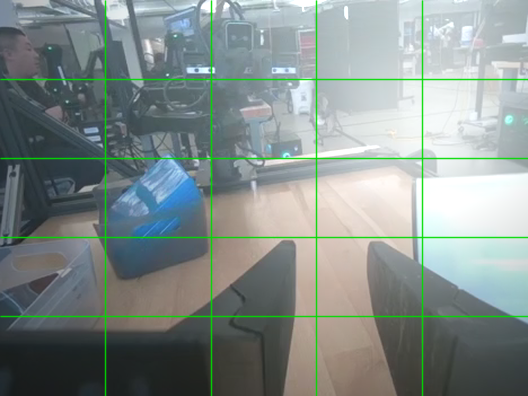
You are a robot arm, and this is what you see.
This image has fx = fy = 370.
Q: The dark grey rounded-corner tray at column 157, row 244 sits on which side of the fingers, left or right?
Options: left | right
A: left
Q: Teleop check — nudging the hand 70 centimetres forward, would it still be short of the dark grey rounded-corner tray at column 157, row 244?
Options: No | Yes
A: No
